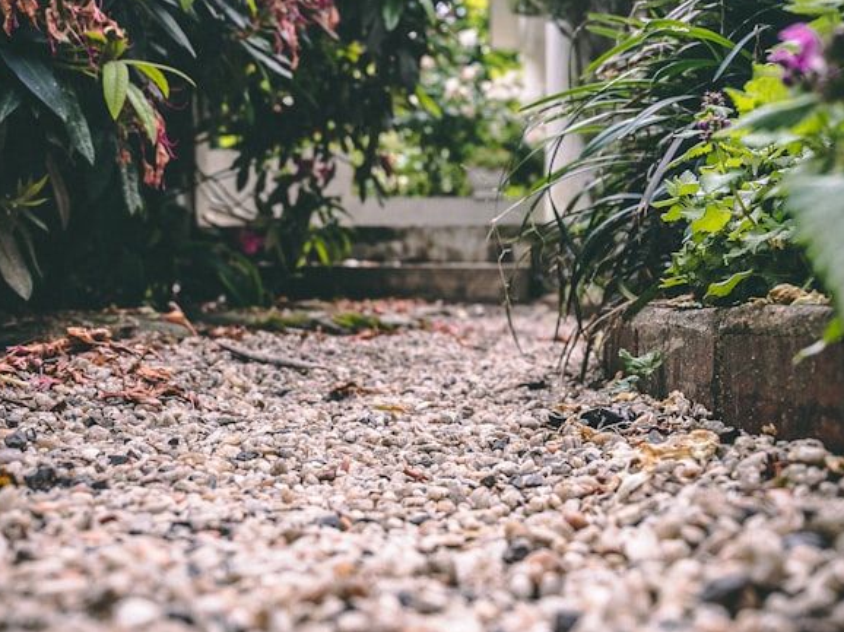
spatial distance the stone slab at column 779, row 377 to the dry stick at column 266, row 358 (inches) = 23
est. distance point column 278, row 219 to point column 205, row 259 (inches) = 7
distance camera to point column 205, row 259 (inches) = 50
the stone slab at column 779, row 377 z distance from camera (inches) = 23
